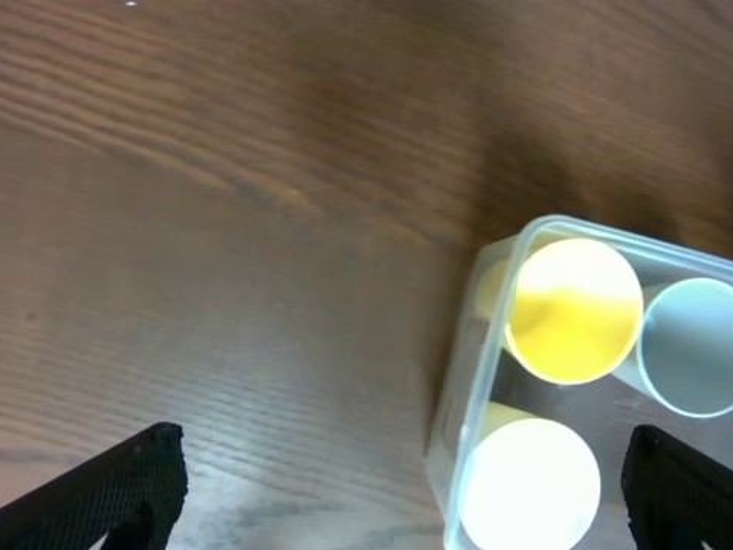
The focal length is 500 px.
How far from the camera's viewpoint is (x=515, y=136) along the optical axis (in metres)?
0.339

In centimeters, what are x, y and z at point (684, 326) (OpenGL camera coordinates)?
(20.2, -3.2, -30.0)

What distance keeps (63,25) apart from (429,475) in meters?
0.366

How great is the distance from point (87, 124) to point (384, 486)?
296mm

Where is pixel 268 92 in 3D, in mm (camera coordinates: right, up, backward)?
(-62, 117, -321)

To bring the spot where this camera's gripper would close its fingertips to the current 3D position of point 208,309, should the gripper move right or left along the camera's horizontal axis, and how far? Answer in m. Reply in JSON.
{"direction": "left", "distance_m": 0.104}

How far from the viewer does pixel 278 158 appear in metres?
0.323

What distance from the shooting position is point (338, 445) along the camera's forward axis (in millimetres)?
329

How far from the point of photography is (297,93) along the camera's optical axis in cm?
32.3

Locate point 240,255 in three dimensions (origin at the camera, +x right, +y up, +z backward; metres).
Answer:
(-0.079, 0.012, -0.321)

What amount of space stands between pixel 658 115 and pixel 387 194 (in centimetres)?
21.2

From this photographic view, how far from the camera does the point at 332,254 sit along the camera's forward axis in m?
0.327

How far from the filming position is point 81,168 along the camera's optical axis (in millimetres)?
311

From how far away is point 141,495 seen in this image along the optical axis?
0.087 metres

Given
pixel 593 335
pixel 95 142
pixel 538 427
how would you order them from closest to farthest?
pixel 538 427
pixel 593 335
pixel 95 142

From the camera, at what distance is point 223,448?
32.2 cm

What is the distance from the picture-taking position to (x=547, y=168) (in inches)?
13.44

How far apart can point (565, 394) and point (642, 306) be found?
0.104 m

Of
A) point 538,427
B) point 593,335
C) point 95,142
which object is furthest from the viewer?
point 95,142

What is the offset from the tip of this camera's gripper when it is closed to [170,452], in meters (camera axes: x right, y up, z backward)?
(-0.043, 0.000, -0.001)

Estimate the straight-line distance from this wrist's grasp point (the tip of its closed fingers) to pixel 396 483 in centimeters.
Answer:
26.2

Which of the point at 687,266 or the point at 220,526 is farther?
the point at 220,526

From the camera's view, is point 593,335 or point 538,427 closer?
point 538,427

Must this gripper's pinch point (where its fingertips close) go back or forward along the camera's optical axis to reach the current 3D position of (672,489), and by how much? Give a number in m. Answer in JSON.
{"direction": "back", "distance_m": 0.024}

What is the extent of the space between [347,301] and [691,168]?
0.273m

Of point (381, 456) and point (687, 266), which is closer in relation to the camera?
point (687, 266)

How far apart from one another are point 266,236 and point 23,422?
0.600 ft
